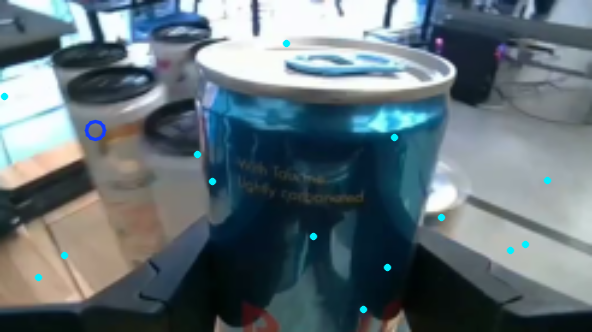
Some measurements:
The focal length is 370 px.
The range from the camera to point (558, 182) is 1.9 m.
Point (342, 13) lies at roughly 3.9 m from the camera.
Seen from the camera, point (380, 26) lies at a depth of 3.7 m.
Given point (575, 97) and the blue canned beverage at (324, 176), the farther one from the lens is point (575, 97).
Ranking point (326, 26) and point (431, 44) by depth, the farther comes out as point (326, 26).
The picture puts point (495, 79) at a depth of 2.6 m.
